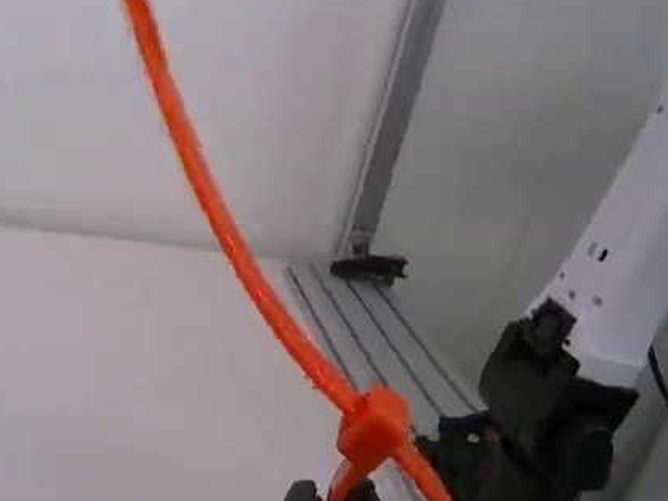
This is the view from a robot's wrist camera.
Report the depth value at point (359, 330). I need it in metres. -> It's roughly 0.714 metres from the lens.
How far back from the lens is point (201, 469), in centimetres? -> It's roughly 47.8 centimetres from the lens.
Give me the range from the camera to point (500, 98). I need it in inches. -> Roughly 36.1 inches.
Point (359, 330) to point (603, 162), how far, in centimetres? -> ~54.9 centimetres
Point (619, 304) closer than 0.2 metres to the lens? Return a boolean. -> False
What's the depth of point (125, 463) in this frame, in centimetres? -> 46.4 centimetres.
